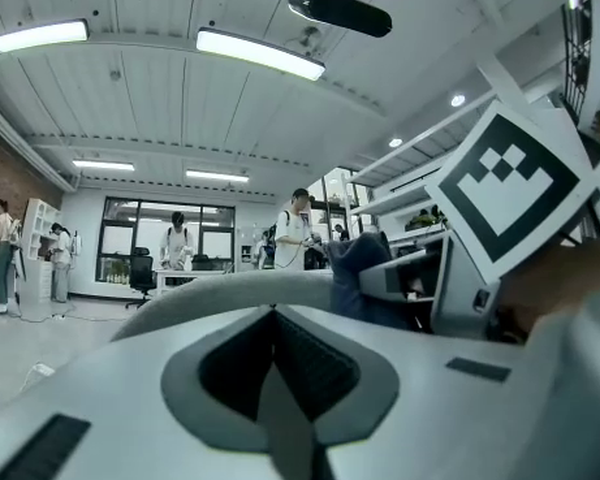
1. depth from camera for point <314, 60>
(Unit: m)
About 1.402 metres.
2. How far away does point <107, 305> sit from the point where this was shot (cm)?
About 281.6 centimetres.
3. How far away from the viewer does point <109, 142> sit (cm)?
About 213.2 centimetres.
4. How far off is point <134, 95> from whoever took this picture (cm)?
About 154.5 centimetres.
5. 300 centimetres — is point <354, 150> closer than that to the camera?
Nope.
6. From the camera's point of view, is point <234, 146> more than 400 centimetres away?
Nope.
